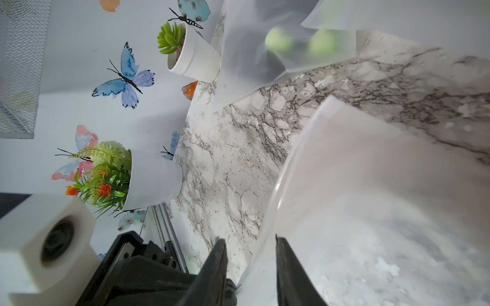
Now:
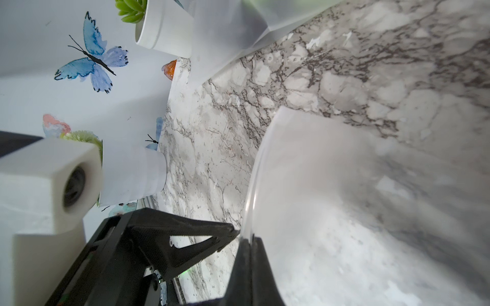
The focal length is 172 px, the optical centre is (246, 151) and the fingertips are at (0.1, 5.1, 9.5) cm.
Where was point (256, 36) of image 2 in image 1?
[276, 75]
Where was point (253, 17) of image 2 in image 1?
[275, 62]
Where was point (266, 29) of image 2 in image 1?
[284, 70]
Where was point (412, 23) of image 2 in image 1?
[387, 78]
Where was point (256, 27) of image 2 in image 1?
[277, 69]
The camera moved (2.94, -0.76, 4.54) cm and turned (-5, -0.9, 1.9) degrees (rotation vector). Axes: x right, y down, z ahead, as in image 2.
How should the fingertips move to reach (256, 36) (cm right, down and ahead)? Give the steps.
Same point in image 1: (276, 75)
Lens distortion: small
Without the rotation = (276, 75) rotated by (5, 0.9, -1.9) degrees = (277, 55)
Parallax in x = 277 − 256 = 21 px
Pixels from centre = 277 − 246 = 31 px
Depth = (focal length × move right − pixels from centre × move ahead) ÷ parallax = (172 × 2.94 − 31 × 4.54) ÷ 21 = (505.68 − 140.74) ÷ 21 = 364.94 ÷ 21 = 17.4 cm
Right of the camera ≈ 1.0 cm
Down from the camera ≈ -11.0 cm
Offset = (right, down, depth) − fingertips = (1.0, -11.0, 17.4) − (0.1, 5.1, 9.5) = (0.9, -16.1, 7.9) cm
If I closed now, would that point be between the fingertips? no
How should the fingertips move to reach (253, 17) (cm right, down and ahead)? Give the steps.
Same point in image 1: (275, 62)
Lens distortion: small
Without the rotation = (275, 62) rotated by (5, 0.9, -1.9) degrees = (276, 41)
Parallax in y = 41 − 17 = 24 px
Pixels from centre = 41 − 151 = -110 px
Depth = (focal length × move down − pixels from centre × move ahead) ÷ parallax = (172 × (-0.76) − (-110) × 4.54) ÷ 24 = (-130.72 − (-499.4)) ÷ 24 = 368.68 ÷ 24 = 15.4 cm
Right of the camera ≈ 0.7 cm
Down from the camera ≈ -11.3 cm
Offset = (right, down, depth) − fingertips = (0.7, -11.3, 15.4) − (0.1, 5.1, 9.5) = (0.6, -16.4, 5.9) cm
If I closed now, would that point be between the fingertips? no
